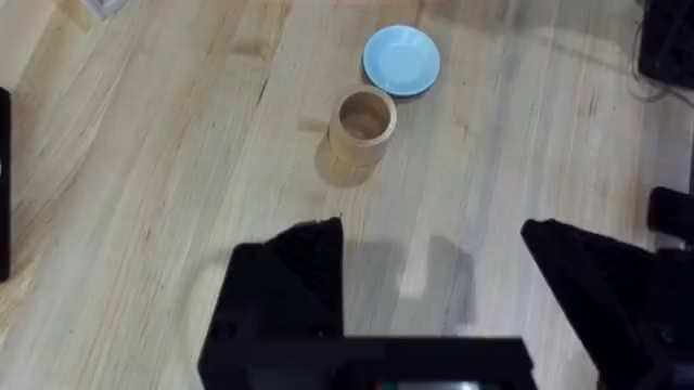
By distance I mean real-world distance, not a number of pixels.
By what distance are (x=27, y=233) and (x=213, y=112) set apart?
7.78 inches

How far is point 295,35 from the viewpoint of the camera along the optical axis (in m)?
0.414

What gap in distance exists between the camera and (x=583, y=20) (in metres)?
0.442

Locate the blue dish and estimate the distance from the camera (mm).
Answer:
[401,59], 410 mm

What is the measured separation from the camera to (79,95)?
386 mm

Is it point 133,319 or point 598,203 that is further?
point 598,203

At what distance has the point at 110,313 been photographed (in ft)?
1.133

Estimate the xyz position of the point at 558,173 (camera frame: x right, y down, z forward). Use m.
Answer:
(0.218, -0.026, 0.401)

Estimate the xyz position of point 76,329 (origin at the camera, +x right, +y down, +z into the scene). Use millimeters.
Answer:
(-231, 113, 341)

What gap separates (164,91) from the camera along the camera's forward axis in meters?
0.392

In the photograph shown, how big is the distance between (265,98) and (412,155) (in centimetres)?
15.9

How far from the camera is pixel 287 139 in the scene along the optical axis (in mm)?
389

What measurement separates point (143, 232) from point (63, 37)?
221 mm

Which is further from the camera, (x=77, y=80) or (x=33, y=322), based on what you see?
(x=77, y=80)

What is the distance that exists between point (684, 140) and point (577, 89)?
0.125 meters

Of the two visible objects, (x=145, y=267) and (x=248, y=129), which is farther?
(x=248, y=129)

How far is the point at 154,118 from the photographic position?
386mm

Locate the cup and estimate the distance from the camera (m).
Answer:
[360, 121], 0.383 m

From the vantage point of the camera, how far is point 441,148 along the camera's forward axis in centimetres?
39.8
